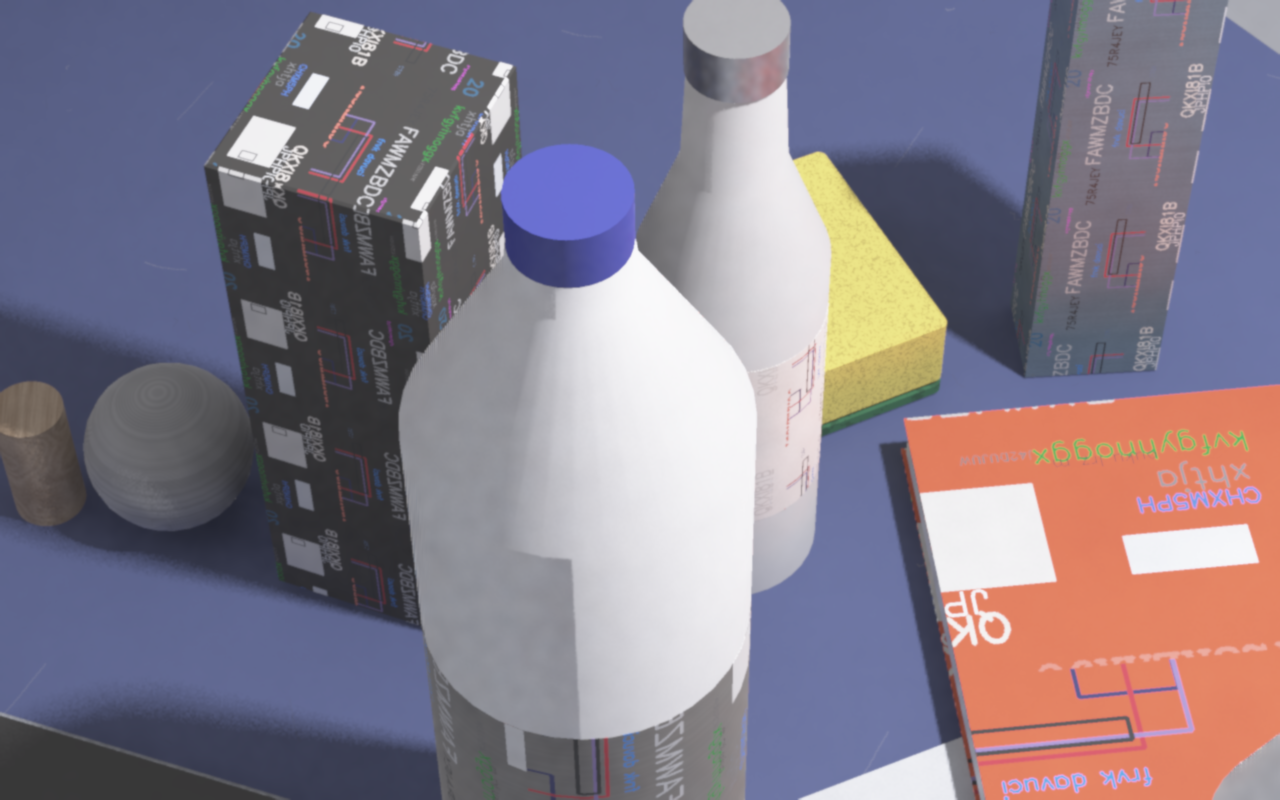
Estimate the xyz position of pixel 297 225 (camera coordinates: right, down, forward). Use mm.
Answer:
(-98, -50, 813)

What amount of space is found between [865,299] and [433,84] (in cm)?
21.9

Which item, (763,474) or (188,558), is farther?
(188,558)

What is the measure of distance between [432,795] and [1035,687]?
0.195 meters

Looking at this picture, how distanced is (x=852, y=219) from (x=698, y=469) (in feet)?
1.151

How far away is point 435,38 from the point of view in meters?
1.132

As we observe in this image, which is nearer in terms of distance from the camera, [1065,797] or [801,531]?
[1065,797]

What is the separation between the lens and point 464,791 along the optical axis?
78.2 centimetres

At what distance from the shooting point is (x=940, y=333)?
98.5 cm

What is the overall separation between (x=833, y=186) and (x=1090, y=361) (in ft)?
0.363

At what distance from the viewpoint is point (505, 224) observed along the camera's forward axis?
0.642 metres

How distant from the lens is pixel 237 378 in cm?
101.9

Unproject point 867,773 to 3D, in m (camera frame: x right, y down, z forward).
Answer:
(0.072, 0.119, 0.907)

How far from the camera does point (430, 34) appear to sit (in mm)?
1133

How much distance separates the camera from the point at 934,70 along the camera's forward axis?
1117 mm

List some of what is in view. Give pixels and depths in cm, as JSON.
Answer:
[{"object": "cylinder", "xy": [40, 454], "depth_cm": 94.8}, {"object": "box", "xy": [354, 277], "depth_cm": 82.1}]

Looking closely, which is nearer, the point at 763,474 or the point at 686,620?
the point at 686,620

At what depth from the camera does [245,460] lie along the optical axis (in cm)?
95.4
